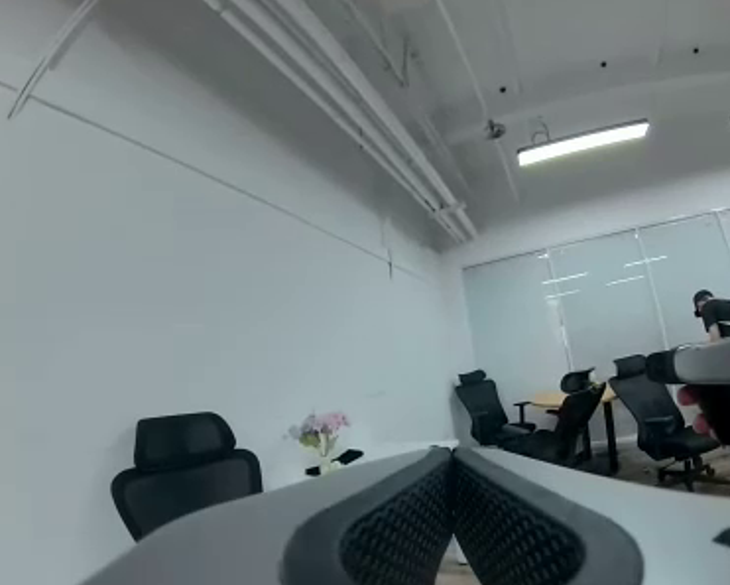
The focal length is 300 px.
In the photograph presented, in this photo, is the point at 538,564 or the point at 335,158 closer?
the point at 538,564

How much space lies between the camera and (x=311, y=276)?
1736mm

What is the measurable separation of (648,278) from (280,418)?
350.6 cm

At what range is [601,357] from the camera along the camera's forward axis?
2368mm

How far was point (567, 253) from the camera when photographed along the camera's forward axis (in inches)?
108.40

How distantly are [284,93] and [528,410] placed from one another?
135.62 inches

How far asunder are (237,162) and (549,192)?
3220mm

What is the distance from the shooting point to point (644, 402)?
137.9 cm

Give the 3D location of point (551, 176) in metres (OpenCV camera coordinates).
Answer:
(2.166, -1.461, 2.965)

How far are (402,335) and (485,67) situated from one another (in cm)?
256.4

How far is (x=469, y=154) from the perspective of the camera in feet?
10.049

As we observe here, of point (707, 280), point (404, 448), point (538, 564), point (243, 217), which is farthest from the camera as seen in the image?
point (707, 280)

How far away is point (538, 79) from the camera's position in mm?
2213

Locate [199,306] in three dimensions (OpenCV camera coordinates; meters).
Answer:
(-0.649, 0.049, 1.159)

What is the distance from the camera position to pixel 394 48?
2.063 metres

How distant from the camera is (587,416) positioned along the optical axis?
1.539 meters

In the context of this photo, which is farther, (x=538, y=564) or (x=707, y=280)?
(x=707, y=280)

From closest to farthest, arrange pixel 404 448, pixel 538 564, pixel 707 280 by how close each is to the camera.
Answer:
pixel 538 564
pixel 404 448
pixel 707 280

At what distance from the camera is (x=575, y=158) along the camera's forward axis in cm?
281.1

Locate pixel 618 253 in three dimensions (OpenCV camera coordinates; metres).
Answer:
(2.680, -0.470, 2.416)

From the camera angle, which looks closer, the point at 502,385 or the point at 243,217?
the point at 243,217

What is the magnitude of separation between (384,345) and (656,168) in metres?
3.664

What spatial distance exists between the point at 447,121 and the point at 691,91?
2.731 metres
